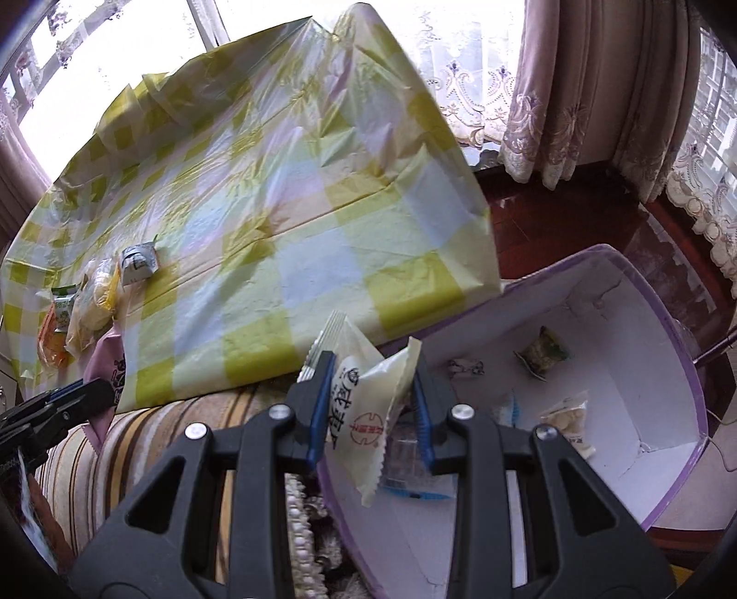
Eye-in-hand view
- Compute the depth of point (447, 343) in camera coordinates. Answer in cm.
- roughly 23.6 centimeters
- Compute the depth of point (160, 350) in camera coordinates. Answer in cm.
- roughly 19.3 centimeters
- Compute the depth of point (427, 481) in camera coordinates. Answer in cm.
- roughly 19.8 centimeters
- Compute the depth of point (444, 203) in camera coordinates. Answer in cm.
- roughly 19.5 centimeters
